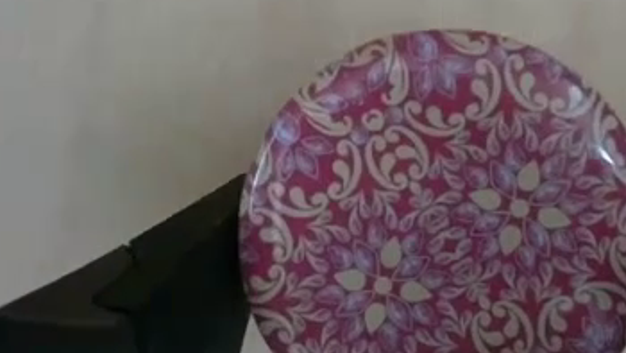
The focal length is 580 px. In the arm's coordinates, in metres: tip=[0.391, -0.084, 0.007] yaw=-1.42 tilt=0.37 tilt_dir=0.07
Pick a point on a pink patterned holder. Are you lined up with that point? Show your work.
Pink patterned holder: pixel (448, 219)
Going straight down, the gripper lands at: (430, 202)
Gap right in the image ≈ -0.001 m
Gap up in the image ≈ 0.001 m
Image right, in the arm's axes = (cos(yaw), sin(yaw)) = (cos(-1.42), sin(-1.42)) = (0.150, -0.989)
Image up, in the arm's axes = (-sin(yaw), cos(yaw)) = (0.989, 0.150)
Move = gap right × image right + gap up × image up = -0.001 × (0.150, -0.989) + 0.001 × (0.989, 0.150) = (0.001, 0.001) m
Goal = tip + move = (0.391, -0.084) + (0.001, 0.001) = (0.392, -0.083) m
Length of the move = √(0.001² + 0.001²) = 0.001 m
Lined up (within 0.02 m)? 0.001 < 0.02, so yes
